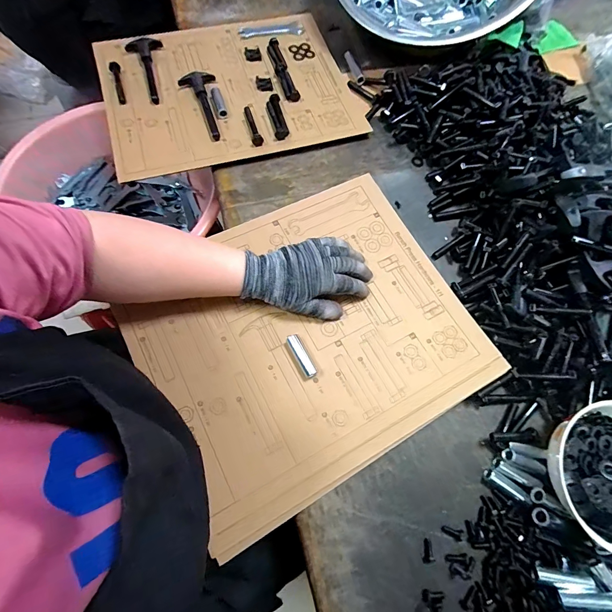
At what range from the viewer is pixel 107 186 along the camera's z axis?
65.0 cm

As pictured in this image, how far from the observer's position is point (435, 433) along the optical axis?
39.8cm

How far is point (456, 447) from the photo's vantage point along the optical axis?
1.294ft

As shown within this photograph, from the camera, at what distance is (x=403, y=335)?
1.362 feet

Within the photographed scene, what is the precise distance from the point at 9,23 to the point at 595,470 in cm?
132.0

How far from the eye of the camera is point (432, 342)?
1.355ft

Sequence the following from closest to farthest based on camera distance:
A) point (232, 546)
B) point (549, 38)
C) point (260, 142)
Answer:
point (232, 546), point (260, 142), point (549, 38)

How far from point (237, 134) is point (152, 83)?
0.163 metres

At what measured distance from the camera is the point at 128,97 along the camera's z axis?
51.8 cm

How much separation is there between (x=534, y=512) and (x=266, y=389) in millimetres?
305

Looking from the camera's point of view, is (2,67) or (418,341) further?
(2,67)

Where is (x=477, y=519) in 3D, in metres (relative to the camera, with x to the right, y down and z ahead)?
(0.182, 0.227, 0.365)

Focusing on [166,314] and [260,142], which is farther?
[260,142]

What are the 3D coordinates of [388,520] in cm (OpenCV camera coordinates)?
(8.7, 22.5, 36.0)

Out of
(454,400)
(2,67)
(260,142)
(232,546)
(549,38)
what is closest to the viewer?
(232,546)

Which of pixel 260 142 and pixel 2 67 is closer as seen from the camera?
pixel 260 142

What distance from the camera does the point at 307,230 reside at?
0.457m

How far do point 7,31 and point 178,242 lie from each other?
0.912m

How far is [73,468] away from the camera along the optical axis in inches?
8.37

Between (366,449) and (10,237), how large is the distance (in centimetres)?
35.9

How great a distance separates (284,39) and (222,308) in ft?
1.695

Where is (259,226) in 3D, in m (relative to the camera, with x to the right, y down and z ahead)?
(-0.061, -0.104, 0.449)

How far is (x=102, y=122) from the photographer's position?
0.616 m
